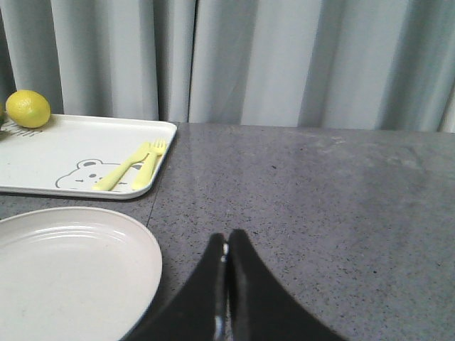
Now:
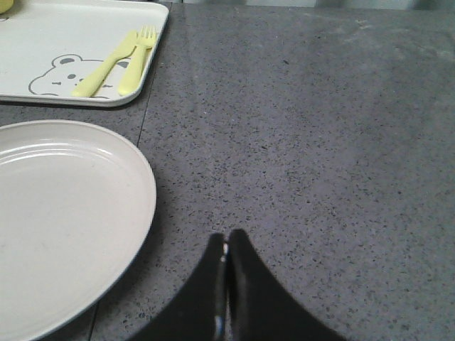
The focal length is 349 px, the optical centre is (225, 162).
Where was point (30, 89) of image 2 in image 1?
[57, 185]
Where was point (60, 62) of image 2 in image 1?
[84, 165]
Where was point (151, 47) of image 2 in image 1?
[161, 154]
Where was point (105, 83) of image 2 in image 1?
[121, 181]
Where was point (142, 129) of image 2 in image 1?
[150, 217]
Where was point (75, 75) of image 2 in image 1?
[95, 175]
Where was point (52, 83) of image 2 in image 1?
[76, 180]
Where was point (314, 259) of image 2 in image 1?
hidden
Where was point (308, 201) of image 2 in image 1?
[294, 278]
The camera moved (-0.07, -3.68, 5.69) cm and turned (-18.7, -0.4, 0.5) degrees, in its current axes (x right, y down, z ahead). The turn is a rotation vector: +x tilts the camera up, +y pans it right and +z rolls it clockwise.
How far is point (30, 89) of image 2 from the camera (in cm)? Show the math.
Same point in image 1: (57, 185)
Lens distortion: small
Corrected for the turn = (57, 185) rotated by (18.7, 0.4, -0.5) degrees = (54, 71)
Parallax in x = 54 - 30 = 24 px
Pixels from centre = 54 - 225 = -171 px
Depth = (focal length * move right - pixels from centre * move ahead) / parallax = (349 * (-0.07) - (-171) * 5.69) / 24 = (-24.43 - (-972.99)) / 24 = 948.56 / 24 = 39.5 cm
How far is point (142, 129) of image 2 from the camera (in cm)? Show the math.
Same point in image 1: (150, 217)
Lens distortion: small
Corrected for the turn = (150, 217) rotated by (18.7, 0.4, -0.5) degrees = (152, 103)
Parallax in y = 103 - 129 = -26 px
Pixels from centre = 103 - 162 = -59 px
Depth = (focal length * move down - pixels from centre * move ahead) / parallax = (349 * (-3.68) - (-59) * 5.69) / (-26) = (-1284.32 - (-335.71)) / (-26) = -948.61 / (-26) = 36.5 cm
